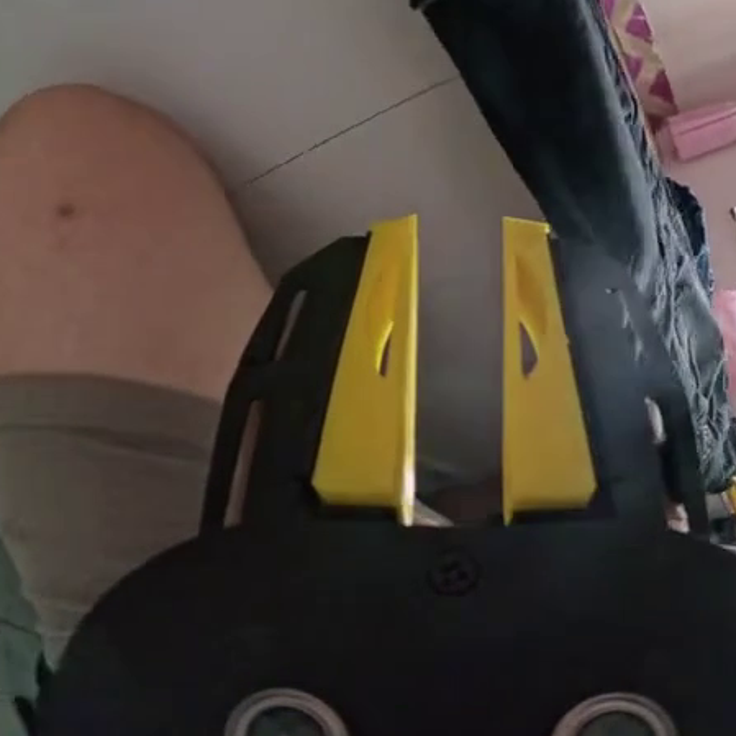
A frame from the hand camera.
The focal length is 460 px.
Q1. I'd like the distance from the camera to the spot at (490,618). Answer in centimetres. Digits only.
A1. 5.2

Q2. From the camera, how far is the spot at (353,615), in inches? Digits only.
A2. 2.2

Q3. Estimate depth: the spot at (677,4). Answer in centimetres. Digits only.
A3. 173.7

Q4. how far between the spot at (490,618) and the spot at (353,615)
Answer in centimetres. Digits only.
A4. 1.6

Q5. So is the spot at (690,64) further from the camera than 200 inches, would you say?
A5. no

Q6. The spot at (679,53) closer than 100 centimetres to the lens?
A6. no

